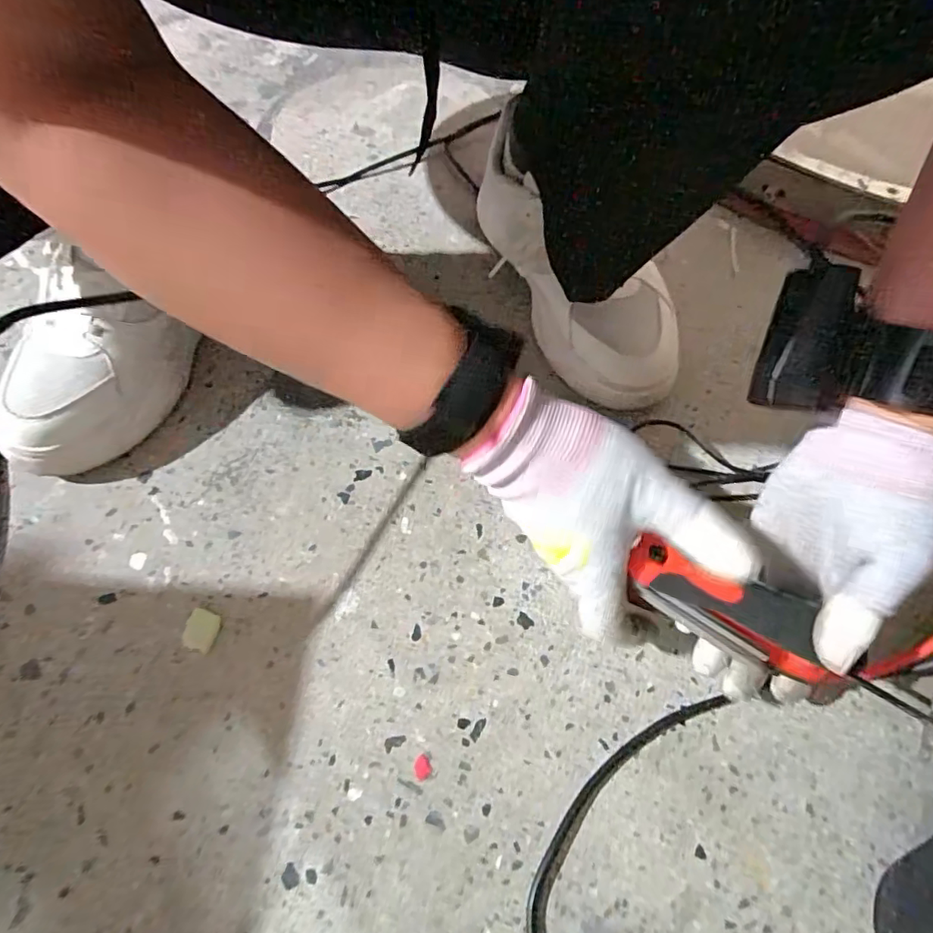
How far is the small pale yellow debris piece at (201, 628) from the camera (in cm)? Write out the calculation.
Edges: (210, 610), (191, 651)
Actual size ≈ 2.7 cm
Apparent size = √((210 - 191)² + (651 - 610)²) = 45 px
Focal length ≈ 560 px
Distance = focal length · actual size / apparent size = 560 · 2.7 / 45 = 33.6 cm
